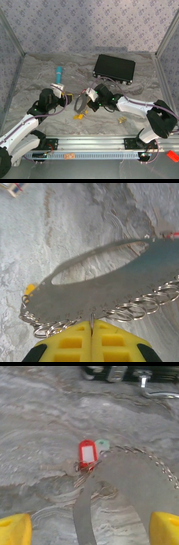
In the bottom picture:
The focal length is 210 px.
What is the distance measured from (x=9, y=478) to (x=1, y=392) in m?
0.141

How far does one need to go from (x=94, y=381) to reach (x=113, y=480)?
19.8 cm

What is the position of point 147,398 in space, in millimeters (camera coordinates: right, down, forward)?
(105, -103, 380)

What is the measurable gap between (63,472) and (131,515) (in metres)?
0.097

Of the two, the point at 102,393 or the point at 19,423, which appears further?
the point at 102,393

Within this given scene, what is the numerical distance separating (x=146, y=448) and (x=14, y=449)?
0.186 metres

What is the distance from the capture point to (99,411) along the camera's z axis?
336 mm

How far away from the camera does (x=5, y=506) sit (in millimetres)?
231

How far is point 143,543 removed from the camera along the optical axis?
24.6 centimetres

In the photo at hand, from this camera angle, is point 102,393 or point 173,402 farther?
point 173,402

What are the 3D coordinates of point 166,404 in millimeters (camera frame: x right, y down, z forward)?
(139, -93, 383)

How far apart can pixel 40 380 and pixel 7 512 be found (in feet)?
0.705

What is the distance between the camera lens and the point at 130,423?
33.8 cm

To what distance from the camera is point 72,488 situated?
0.260 m

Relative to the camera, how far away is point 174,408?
38.2 cm

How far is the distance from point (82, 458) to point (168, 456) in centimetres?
13.5

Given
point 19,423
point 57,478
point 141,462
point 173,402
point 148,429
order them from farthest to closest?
point 173,402 → point 148,429 → point 19,423 → point 57,478 → point 141,462

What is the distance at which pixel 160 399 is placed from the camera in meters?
0.386

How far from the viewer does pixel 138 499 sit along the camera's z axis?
230 mm

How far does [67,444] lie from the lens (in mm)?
290

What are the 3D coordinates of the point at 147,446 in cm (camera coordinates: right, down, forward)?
(8.6, -1.3, 32.1)

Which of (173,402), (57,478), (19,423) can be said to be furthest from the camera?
(173,402)

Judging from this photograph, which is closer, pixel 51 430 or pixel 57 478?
pixel 57 478
